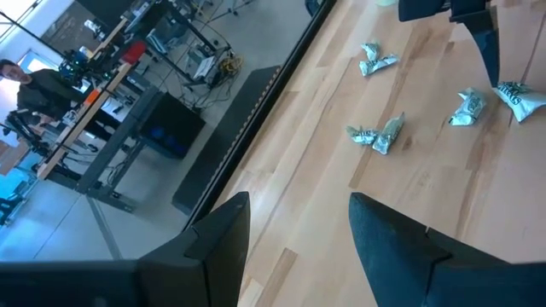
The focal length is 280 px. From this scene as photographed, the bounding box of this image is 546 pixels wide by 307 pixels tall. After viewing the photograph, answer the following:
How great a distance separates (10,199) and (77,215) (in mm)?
942

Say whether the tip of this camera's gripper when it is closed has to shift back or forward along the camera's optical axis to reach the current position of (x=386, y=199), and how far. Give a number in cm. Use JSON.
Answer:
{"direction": "forward", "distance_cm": 17.9}

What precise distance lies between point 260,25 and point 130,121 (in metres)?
1.877

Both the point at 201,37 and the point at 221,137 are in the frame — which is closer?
the point at 221,137

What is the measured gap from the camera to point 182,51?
365.2 centimetres

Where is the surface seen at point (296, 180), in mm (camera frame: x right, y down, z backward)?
(29, 34, -385)

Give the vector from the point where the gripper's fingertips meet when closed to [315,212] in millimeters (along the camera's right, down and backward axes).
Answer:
(38, 50, -227)

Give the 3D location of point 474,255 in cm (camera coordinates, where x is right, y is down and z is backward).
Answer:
(4.4, 2.2, -6.0)

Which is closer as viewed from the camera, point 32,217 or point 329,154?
point 329,154

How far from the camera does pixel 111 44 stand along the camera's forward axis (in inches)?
119.27

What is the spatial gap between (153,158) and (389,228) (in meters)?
3.428

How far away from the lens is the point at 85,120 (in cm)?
237.6

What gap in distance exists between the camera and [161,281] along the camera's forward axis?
0.040 m

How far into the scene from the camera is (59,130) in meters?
2.584

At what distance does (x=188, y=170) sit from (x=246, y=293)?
232.1 cm

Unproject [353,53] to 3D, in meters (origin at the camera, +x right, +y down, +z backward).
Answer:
(0.129, -0.170, -0.456)

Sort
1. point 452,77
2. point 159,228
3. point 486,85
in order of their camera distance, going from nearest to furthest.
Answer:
point 486,85 < point 452,77 < point 159,228

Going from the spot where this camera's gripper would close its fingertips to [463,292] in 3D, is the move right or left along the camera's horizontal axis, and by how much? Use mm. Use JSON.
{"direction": "right", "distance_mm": 25}

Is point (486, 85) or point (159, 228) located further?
point (159, 228)

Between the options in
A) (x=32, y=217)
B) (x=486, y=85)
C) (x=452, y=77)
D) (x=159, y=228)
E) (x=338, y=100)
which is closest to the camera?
(x=486, y=85)

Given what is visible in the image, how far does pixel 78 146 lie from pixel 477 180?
3404 millimetres

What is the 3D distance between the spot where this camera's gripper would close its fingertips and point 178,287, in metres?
0.069

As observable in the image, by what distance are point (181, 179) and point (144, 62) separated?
2.112m

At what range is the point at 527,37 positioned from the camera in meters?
0.285

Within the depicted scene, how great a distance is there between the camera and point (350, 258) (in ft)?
0.916

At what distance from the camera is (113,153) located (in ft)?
8.563

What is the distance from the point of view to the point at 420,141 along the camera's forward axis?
0.300 m
